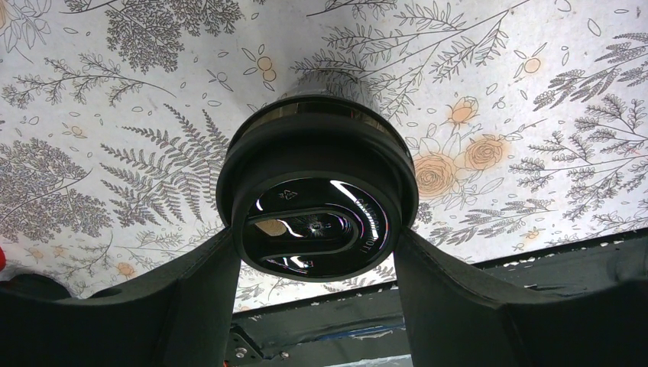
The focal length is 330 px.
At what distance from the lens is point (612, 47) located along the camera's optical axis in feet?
0.641

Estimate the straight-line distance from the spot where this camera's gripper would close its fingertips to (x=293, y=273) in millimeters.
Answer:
25

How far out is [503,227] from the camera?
0.913 ft

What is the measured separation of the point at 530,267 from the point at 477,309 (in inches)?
11.34

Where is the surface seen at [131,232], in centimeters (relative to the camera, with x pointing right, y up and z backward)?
(-18.7, -4.4, -31.5)

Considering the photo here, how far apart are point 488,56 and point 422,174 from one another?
92 millimetres

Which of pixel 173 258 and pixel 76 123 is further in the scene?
pixel 173 258

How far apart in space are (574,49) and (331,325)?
13.09 inches

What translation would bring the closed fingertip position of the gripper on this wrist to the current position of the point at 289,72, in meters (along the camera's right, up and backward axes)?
(-0.021, 0.095, -0.068)

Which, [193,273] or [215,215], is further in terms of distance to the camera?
[215,215]

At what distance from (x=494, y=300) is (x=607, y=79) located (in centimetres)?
22.3

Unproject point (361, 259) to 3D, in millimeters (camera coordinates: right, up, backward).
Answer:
(16, -32, -146)

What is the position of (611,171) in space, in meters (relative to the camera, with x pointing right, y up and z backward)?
(0.212, 0.011, -0.241)

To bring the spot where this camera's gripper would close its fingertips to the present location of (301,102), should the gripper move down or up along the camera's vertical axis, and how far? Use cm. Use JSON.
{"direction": "up", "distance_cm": 5.2}

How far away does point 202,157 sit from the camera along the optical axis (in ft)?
0.853

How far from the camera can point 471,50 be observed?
0.202 meters

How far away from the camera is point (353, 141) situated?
12.1 cm

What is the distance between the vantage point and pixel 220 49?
21.2cm

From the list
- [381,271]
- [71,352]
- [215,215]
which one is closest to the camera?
[71,352]

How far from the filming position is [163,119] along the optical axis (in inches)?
9.60

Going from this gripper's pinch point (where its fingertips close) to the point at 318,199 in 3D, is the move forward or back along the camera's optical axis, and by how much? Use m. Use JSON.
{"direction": "back", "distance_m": 0.023}

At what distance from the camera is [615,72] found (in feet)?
0.666

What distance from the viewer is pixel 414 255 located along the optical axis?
11.1cm

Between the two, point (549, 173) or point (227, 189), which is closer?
point (227, 189)

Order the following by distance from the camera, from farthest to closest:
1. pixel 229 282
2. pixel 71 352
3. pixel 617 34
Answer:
pixel 617 34, pixel 229 282, pixel 71 352

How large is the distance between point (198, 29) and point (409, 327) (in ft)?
0.677

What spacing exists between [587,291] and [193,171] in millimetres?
378
